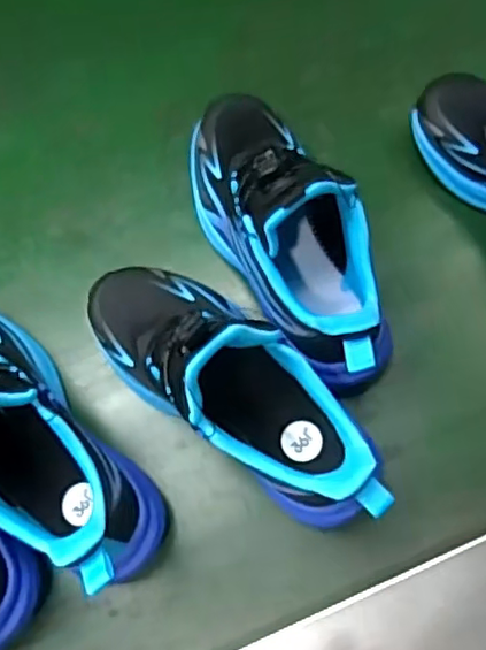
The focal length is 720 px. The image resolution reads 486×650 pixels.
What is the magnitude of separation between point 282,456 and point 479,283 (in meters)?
0.214

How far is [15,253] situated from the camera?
57.7cm

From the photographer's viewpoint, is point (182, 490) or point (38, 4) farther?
point (38, 4)

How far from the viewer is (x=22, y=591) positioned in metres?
0.469

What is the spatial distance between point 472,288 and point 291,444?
0.656 feet

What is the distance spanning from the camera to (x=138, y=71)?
60.5 centimetres

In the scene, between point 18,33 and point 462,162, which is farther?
point 18,33

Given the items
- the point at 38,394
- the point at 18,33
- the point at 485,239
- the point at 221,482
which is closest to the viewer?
the point at 38,394

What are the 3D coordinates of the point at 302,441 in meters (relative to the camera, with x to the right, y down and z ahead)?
(0.041, 0.078, 0.479)

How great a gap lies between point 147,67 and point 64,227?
15.2cm

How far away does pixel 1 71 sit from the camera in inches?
24.24

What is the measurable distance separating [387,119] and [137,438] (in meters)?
0.322

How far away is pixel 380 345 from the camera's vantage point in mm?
506

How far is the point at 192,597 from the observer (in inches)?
19.17

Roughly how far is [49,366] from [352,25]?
382mm

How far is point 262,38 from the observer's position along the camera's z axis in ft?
2.018

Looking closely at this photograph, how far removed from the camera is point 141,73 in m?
0.604

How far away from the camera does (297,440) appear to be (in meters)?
0.480

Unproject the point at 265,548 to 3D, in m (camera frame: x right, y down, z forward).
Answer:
(0.016, 0.152, 0.491)

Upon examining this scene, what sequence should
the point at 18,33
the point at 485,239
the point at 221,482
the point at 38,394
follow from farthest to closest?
the point at 18,33
the point at 485,239
the point at 221,482
the point at 38,394

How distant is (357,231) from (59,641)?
33.5cm

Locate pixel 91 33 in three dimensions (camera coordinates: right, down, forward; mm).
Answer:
(-126, -244, 619)

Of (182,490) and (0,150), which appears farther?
(0,150)
